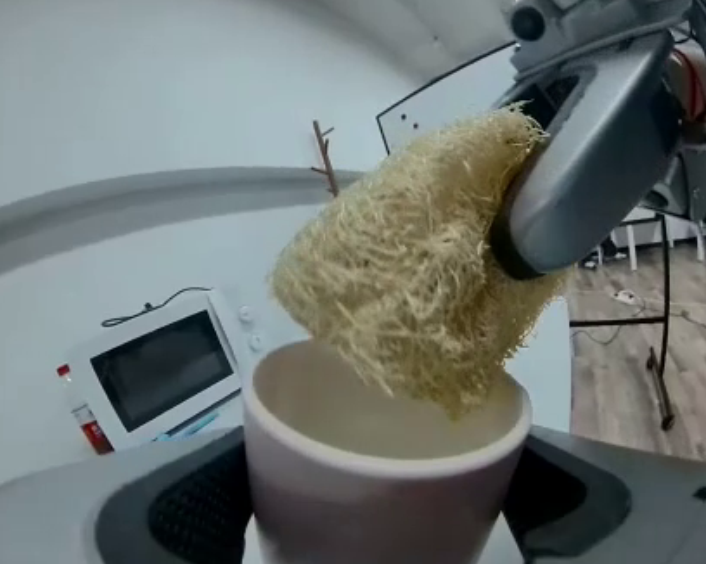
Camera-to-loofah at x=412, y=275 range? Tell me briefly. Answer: Close to 5.6 cm.
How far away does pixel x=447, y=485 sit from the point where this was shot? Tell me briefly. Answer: About 5.1 cm.
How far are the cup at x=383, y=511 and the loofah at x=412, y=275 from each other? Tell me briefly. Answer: Somewhere around 6.0 cm.
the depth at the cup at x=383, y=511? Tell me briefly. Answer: Roughly 5.2 cm from the viewpoint.
